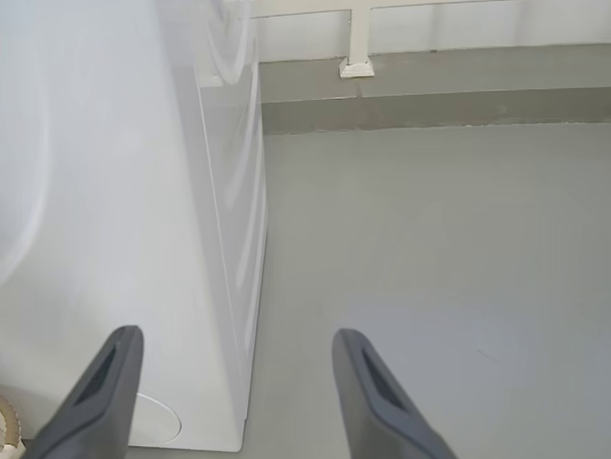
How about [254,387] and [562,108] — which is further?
[562,108]

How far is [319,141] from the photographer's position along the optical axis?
3.258ft

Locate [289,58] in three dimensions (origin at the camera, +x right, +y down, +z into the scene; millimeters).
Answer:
(-36, -376, 1088)

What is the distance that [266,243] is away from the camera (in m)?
0.74

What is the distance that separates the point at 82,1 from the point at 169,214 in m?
0.12

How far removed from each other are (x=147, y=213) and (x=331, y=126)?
757mm

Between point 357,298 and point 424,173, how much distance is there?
0.32 m

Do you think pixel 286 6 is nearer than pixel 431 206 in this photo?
No

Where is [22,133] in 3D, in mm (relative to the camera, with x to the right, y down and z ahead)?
(-164, -57, 260)

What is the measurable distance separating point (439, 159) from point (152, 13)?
0.77 metres

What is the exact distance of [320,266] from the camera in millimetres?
702

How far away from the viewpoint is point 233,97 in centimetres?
40.0

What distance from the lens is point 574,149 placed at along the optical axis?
3.037ft

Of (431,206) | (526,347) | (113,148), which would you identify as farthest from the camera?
(431,206)

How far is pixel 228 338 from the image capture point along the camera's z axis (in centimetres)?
37.7

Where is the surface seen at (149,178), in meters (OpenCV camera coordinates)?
(-0.087, -0.029, 0.262)

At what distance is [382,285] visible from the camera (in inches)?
26.46

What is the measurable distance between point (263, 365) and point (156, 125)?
387 millimetres

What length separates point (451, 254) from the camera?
718 mm

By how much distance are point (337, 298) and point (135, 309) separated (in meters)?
0.37

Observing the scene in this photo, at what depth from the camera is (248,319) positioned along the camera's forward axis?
1.683 feet

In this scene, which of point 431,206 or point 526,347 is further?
point 431,206

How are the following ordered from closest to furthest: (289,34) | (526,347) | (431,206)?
(526,347), (431,206), (289,34)
